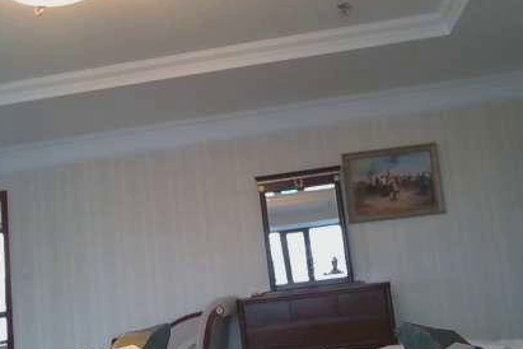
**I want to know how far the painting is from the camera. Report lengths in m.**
4.30 m

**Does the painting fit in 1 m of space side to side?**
Yes

